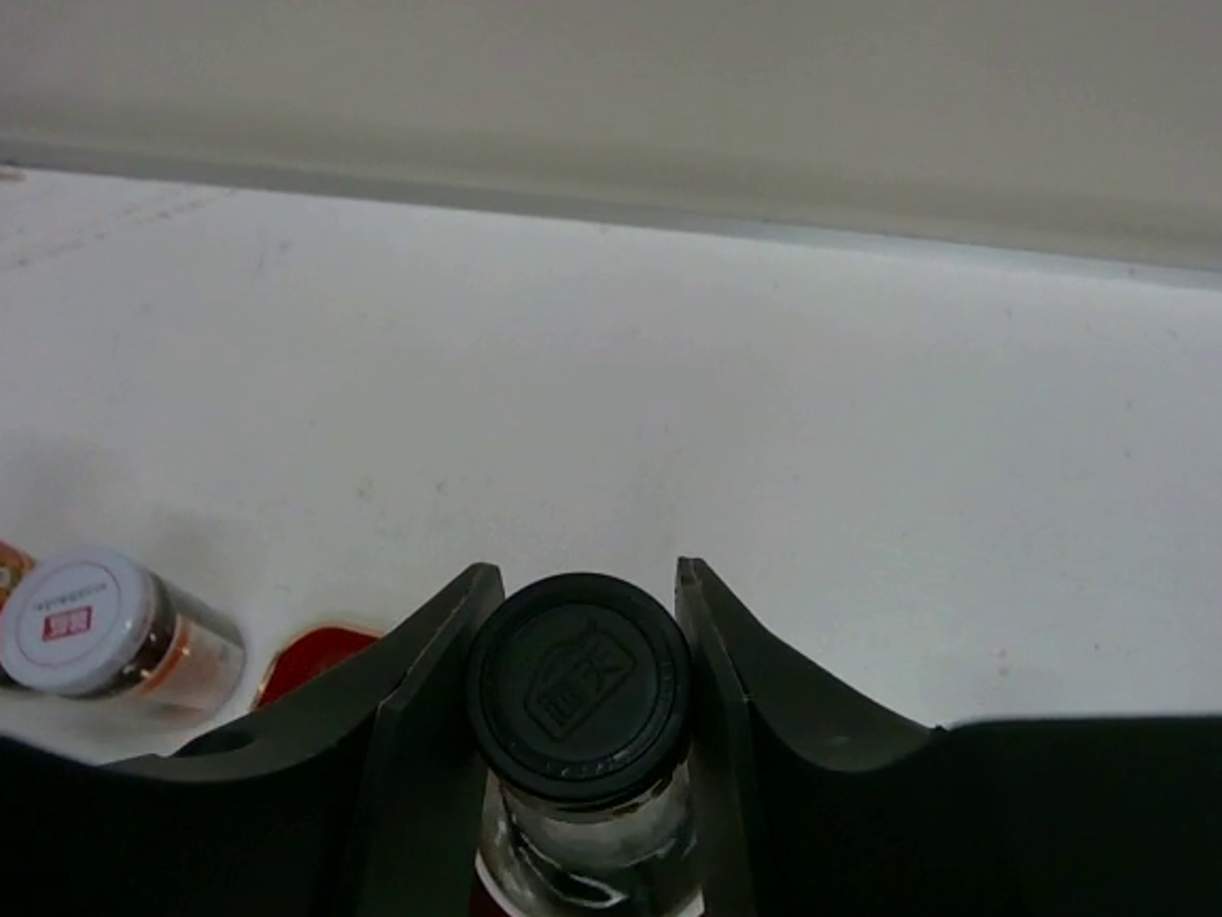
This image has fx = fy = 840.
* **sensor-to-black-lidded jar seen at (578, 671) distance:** 11.3 centimeters.
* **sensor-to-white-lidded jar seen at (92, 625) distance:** 33.9 centimeters.
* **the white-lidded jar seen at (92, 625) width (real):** 5.8 centimeters.
